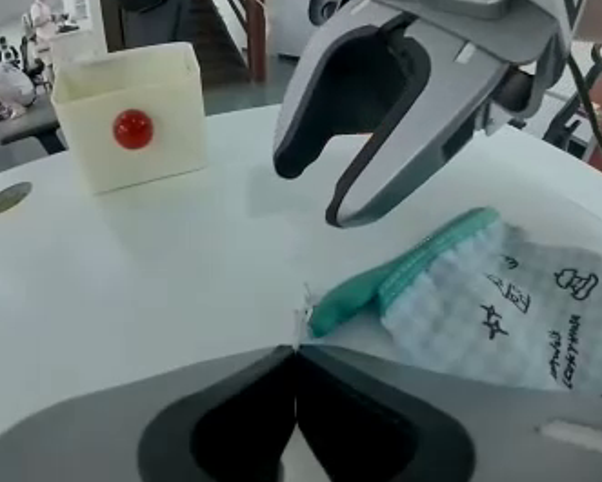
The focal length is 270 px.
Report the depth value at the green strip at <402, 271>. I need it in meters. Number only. 0.133
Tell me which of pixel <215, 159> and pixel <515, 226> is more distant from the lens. pixel <215, 159>
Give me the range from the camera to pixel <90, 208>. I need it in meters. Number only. 0.184
